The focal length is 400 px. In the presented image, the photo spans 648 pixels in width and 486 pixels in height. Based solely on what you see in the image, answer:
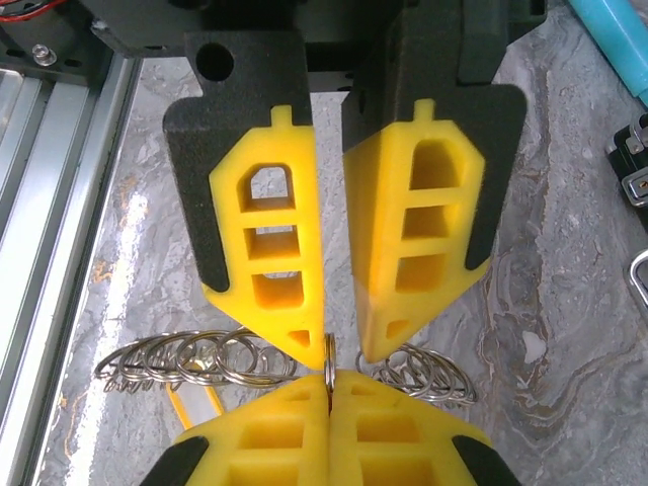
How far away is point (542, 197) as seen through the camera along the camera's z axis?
0.311m

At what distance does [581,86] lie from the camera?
1.173 feet

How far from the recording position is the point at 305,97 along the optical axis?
68 millimetres

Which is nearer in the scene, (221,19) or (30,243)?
(221,19)

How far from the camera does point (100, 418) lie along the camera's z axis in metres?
0.212

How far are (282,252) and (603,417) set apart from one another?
292 millimetres

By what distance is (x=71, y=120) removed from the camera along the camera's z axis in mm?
262

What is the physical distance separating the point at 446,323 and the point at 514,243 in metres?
0.086

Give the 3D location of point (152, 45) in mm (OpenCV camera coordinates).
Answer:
(-33, -38, 76)

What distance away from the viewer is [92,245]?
240 mm

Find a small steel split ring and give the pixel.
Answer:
(329,354)

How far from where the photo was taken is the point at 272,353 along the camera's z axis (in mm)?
238

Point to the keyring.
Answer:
[192, 359]

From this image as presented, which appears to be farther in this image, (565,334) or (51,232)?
(565,334)

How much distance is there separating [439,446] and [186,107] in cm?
6.8

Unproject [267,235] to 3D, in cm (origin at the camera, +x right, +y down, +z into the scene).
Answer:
(-1.2, -0.2, 8.5)

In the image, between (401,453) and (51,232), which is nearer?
(401,453)

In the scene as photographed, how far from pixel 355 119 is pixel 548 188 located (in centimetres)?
27.2

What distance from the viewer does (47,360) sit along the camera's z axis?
0.712 feet
